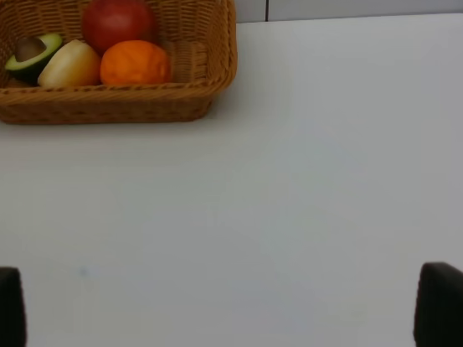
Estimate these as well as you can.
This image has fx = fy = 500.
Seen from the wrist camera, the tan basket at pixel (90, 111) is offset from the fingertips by 11.8 cm left.
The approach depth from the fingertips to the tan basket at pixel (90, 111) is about 38.9 cm.
